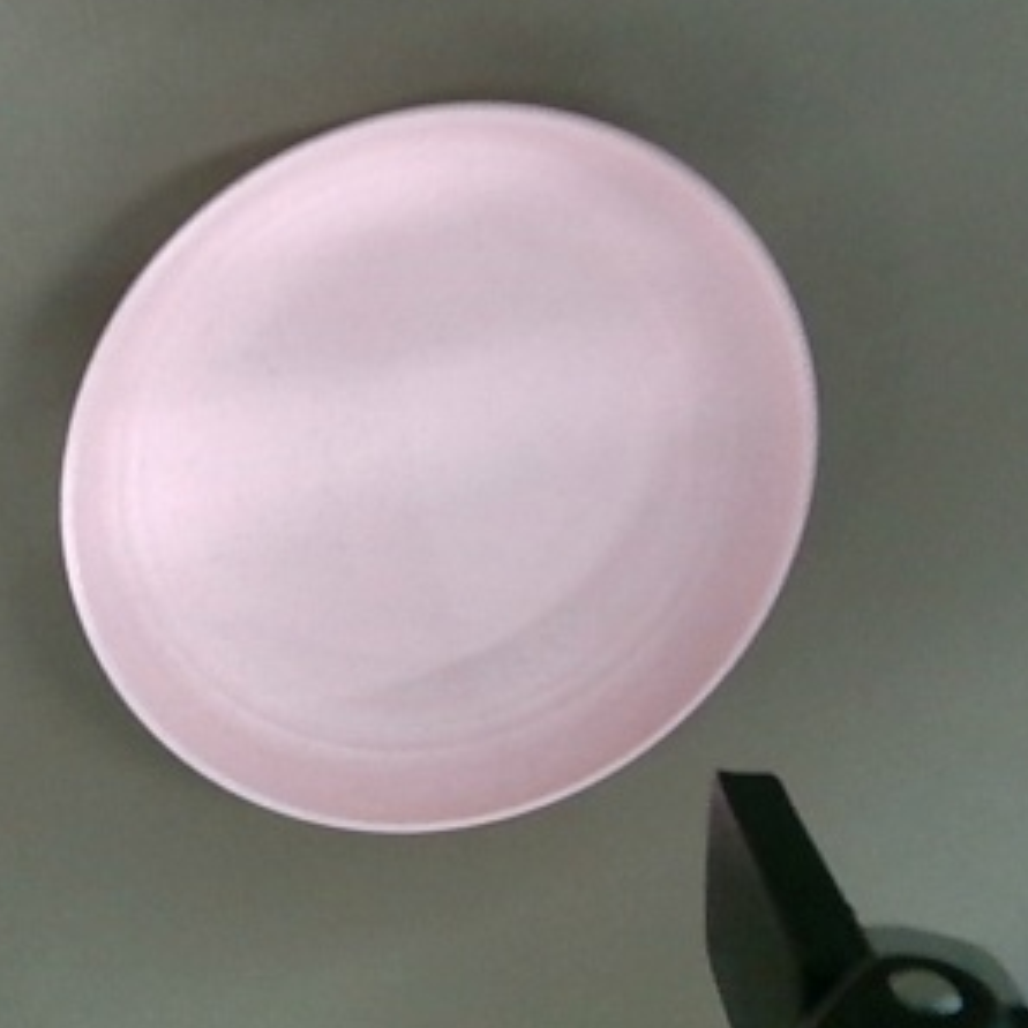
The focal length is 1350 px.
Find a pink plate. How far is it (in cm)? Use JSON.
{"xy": [444, 455], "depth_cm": 36.5}
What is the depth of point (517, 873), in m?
0.425
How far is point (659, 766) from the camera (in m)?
0.426
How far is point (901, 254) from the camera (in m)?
0.390
